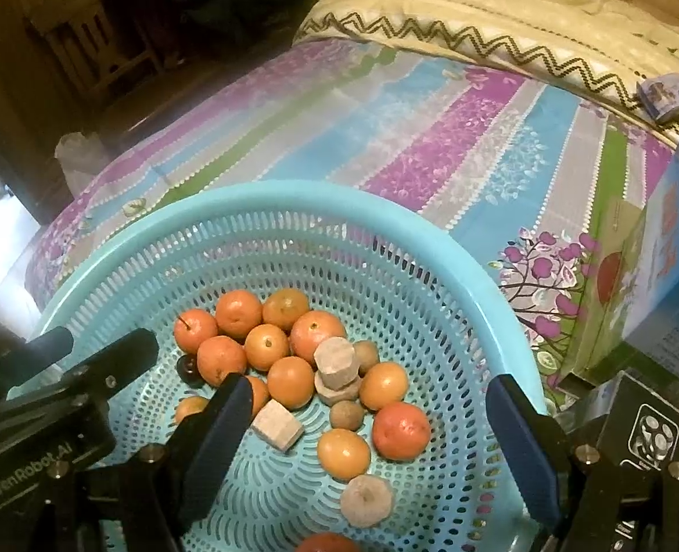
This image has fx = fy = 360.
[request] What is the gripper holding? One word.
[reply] Nothing
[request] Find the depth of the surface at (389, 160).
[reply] Looks like 42.1 cm.
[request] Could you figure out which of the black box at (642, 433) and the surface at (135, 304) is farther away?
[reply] The more distant is the surface at (135, 304).
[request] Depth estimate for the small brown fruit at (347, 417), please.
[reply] It's about 23.8 cm away.
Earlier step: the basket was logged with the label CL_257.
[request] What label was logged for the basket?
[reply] The basket was logged with the label CL_257.
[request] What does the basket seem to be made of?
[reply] Light blue plastic
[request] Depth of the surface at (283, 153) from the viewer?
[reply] 44.9 cm from the camera.
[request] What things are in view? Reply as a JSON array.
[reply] ["basket", "tomatoes", "wooden blocks", "small brown round items", "dark round item", "patterned bedsheet", "boxes", "gripper"]
